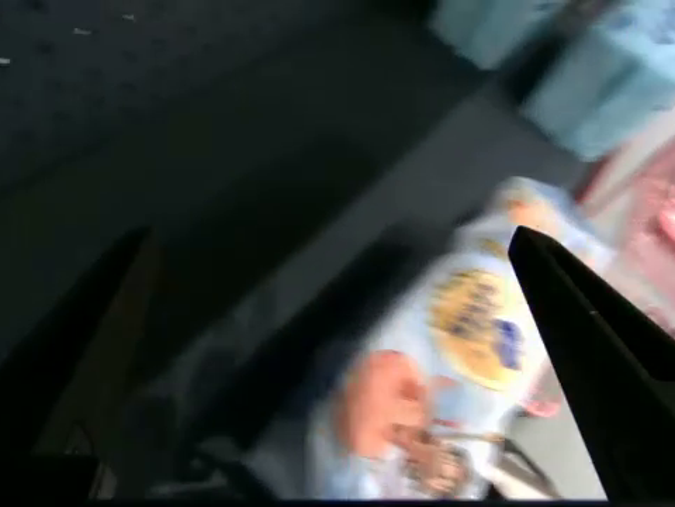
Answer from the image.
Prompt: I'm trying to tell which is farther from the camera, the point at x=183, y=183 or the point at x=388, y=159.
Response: The point at x=388, y=159.

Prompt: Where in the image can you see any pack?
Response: x=443, y=366

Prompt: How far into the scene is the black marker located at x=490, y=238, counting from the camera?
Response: I can't tell, because I don't see any black marker.

